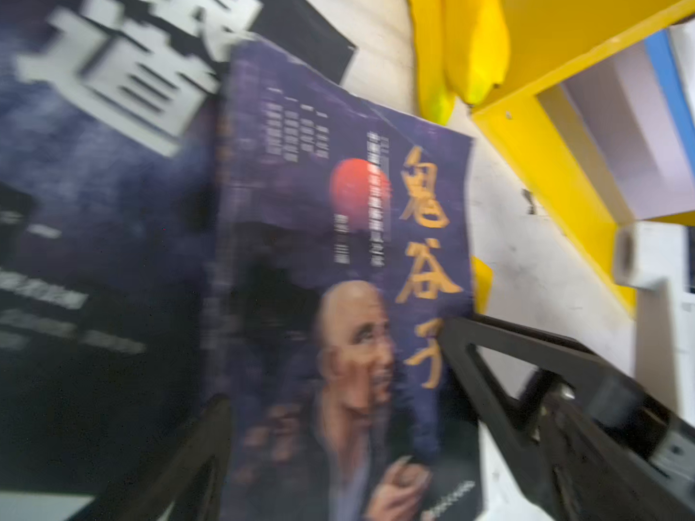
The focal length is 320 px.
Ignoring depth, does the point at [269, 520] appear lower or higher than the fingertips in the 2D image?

lower

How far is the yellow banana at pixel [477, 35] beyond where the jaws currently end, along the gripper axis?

about 168 mm

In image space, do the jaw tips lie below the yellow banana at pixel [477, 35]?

yes

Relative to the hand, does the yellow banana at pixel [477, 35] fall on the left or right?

right

